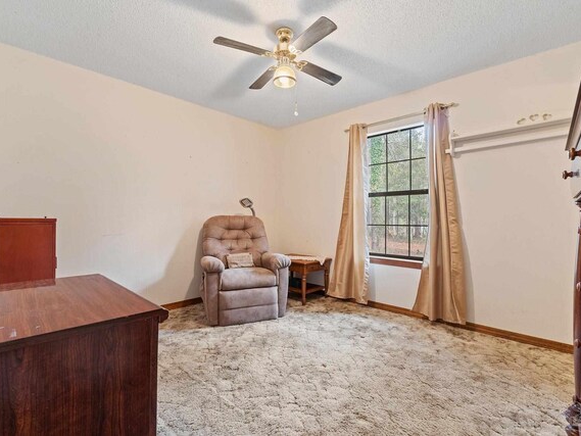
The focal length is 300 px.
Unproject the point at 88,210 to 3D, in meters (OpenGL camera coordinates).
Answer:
(-1.93, 0.07, -2.88)

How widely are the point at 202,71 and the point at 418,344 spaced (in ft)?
10.2

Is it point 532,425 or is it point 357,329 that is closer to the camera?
point 532,425

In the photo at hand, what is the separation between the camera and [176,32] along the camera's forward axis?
2.26m

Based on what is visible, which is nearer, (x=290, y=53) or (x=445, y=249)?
(x=290, y=53)

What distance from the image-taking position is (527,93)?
2.59m

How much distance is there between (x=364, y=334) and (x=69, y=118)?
3.35m

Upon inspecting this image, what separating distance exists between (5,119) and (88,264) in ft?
4.51

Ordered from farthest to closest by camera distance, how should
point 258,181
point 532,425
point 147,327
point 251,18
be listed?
point 258,181 → point 251,18 → point 532,425 → point 147,327

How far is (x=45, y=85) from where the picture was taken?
104 inches

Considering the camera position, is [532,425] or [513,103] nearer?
[532,425]

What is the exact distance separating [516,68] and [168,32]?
2909mm

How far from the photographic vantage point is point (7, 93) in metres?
2.47

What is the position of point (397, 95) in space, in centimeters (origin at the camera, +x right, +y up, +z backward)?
(120, 137, -338)

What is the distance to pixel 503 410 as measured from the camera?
1646 mm

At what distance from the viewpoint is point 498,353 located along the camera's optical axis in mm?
2347

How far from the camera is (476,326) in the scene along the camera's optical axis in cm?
283

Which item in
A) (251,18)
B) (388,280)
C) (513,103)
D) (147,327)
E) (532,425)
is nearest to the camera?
(147,327)

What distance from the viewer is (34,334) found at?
2.16 ft

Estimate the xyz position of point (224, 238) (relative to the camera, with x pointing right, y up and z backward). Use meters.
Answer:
(-0.80, -0.25, -3.63)

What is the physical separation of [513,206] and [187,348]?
3.02m

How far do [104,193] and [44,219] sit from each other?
2.19 ft

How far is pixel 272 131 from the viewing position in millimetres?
4597
